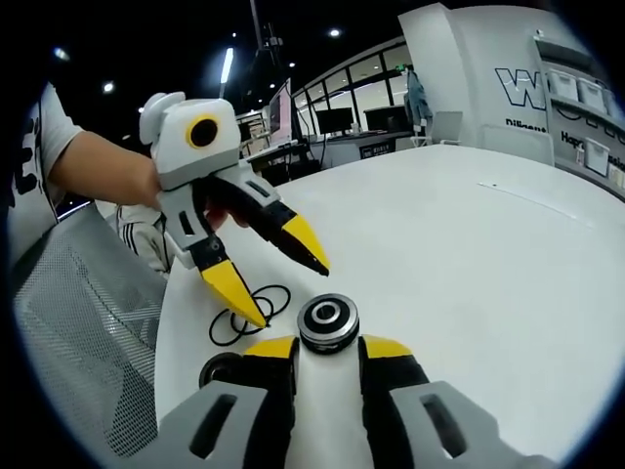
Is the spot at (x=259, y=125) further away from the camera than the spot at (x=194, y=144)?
yep
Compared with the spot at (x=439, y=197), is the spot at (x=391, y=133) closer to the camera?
nope
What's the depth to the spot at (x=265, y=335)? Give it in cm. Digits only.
14.8
